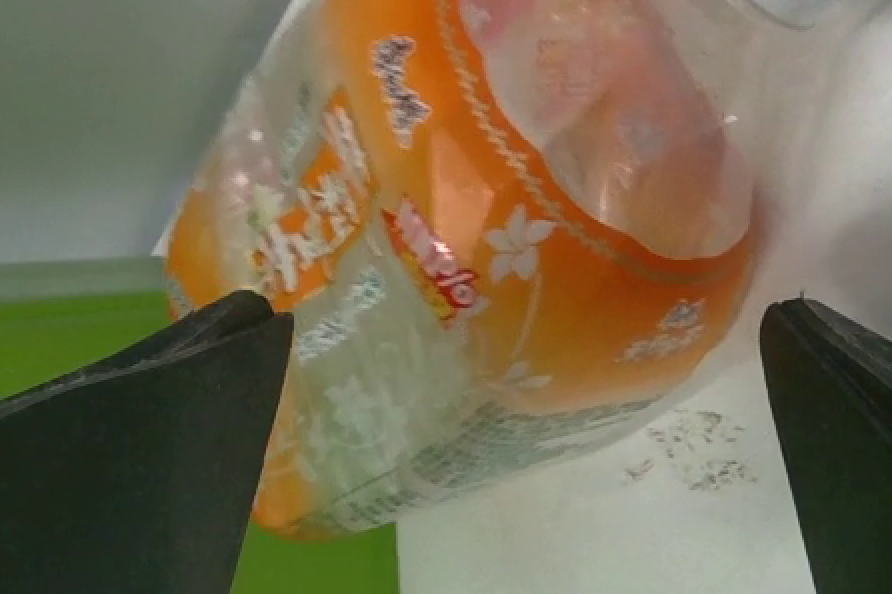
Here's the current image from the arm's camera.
Question: Are you pointing at the bottle closely enough that the miss is under 1 centimetre? True or false?
Answer: false

Question: What's the distance to the bottle from the camera position? No need to be exact.
Answer: 14 centimetres

